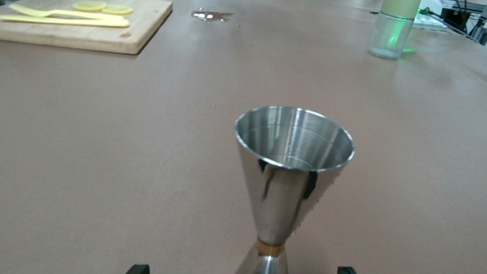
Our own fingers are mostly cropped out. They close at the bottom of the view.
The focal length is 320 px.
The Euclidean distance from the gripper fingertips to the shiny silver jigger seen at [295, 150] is 7.1 centimeters.
